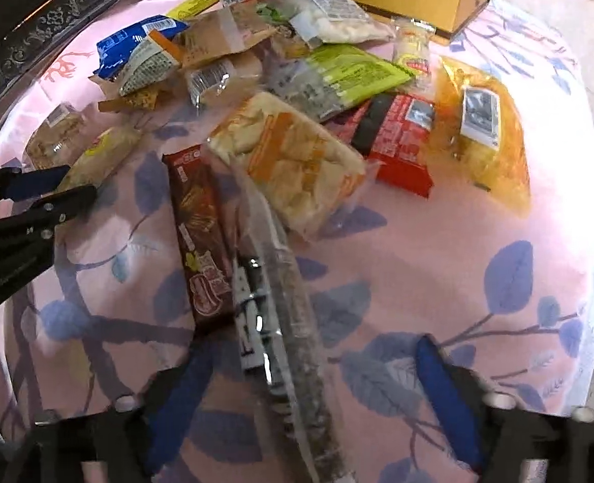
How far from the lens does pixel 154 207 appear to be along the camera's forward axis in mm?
184

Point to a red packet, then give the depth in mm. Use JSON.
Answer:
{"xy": [396, 139], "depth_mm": 160}

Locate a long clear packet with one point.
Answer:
(269, 250)

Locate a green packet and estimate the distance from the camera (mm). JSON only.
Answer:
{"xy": [350, 72], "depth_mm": 186}

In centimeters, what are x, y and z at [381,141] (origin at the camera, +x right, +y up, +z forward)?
(4.5, 5.5, 16.0)

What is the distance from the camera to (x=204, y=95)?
188 mm

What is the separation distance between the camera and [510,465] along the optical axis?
4.2cm

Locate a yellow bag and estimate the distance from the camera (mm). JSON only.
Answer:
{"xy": [482, 128], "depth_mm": 144}

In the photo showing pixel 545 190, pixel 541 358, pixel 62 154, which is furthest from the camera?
pixel 62 154

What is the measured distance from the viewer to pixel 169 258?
0.549 feet

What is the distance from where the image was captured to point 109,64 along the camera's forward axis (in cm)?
21.1

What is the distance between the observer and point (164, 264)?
166mm

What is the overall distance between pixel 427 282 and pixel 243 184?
0.103 m

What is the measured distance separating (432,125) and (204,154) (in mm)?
139

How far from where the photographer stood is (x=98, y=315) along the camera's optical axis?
0.157 m

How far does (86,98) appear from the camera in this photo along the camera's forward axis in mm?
262

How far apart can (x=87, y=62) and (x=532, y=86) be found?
542mm

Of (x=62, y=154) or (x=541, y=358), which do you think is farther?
(x=62, y=154)

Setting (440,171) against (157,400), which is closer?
(157,400)

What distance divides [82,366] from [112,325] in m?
0.035

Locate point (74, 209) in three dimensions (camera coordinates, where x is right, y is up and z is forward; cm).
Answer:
(-14.5, 2.3, 16.5)
